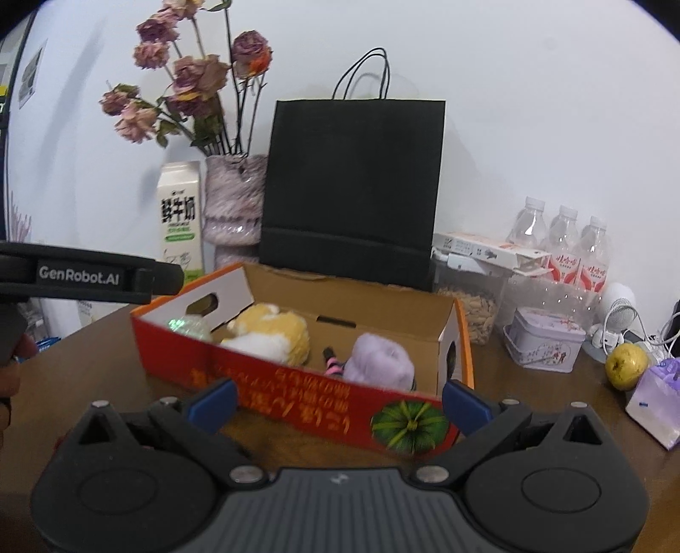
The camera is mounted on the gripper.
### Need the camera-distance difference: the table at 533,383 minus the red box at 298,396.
Approx. 10.4 centimeters.

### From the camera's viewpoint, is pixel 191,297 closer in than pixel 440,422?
Nope.

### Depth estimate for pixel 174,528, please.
Approx. 3.7 centimeters.

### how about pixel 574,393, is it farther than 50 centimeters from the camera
Nope.

